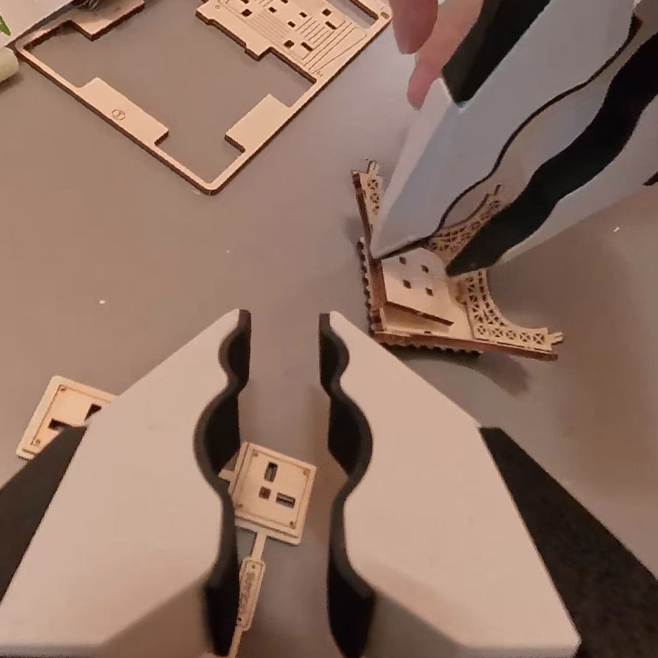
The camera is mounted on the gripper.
Query: Please tell me whether the point at column 466, row 323 or the point at column 416, row 443 is farther from the camera.
Result: the point at column 466, row 323
Query: The point at column 122, row 331 farther than the point at column 123, row 409 by (metres)? Roughly is fine.
Result: 0.08 m
Query: i need the depth for the point at column 215, row 528
[metres] Roughly is fine.
Result: 0.07 m
Query: Of the point at column 4, row 515 and the point at column 164, row 332, is the latter farther from the camera? Write 1 for yes and 0 for no.
Result: 1
